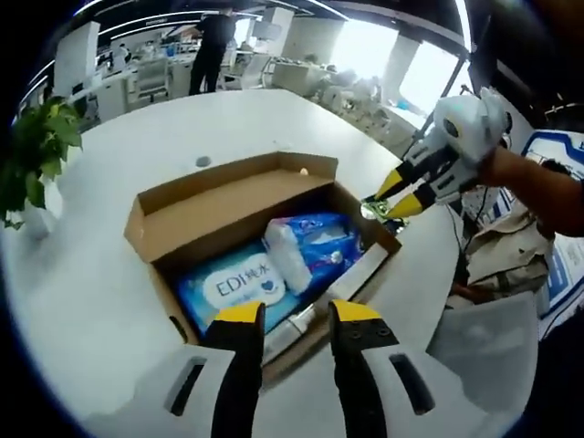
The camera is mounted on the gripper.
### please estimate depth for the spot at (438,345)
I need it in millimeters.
239 millimeters

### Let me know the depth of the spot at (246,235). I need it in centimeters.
24.8 centimeters

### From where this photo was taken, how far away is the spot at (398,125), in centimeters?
188.8 centimeters

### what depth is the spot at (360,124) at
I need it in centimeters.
321.6 centimeters

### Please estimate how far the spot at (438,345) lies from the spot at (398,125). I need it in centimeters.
231.3 centimeters

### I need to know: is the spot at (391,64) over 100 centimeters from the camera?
yes

